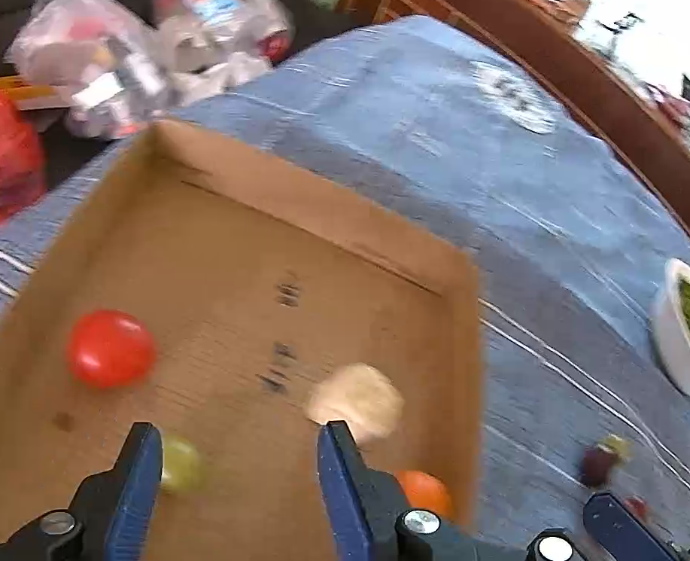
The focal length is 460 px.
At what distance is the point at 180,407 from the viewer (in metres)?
0.184

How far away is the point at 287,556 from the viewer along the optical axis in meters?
0.169

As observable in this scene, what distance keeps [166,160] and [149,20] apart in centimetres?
80.7

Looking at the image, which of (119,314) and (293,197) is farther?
(293,197)

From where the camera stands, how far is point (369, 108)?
385 millimetres

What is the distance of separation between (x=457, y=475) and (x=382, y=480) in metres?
0.129

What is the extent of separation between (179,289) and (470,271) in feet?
0.548

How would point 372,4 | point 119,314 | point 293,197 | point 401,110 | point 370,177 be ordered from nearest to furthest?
point 119,314, point 293,197, point 370,177, point 401,110, point 372,4

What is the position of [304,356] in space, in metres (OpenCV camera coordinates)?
(-0.020, 0.037, 0.226)

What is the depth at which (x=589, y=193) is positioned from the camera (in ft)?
1.624

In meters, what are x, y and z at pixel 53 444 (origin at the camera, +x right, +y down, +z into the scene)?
(-0.114, 0.066, 0.150)

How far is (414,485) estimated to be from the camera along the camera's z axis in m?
0.184

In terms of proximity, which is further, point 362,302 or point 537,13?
point 537,13

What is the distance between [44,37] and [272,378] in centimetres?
76.3

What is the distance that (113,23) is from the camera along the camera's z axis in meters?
0.583

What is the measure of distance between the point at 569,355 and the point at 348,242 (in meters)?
0.192

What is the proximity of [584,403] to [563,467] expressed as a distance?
0.193 ft

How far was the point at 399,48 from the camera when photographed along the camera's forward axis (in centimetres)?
48.5

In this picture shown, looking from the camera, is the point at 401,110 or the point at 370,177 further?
the point at 401,110

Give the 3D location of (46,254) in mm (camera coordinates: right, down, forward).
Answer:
(-118, -12, 158)

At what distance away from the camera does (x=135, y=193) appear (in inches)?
9.10

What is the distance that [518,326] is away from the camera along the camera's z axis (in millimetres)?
314

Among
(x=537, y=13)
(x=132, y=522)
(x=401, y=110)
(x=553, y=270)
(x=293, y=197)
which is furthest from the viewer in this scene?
(x=537, y=13)
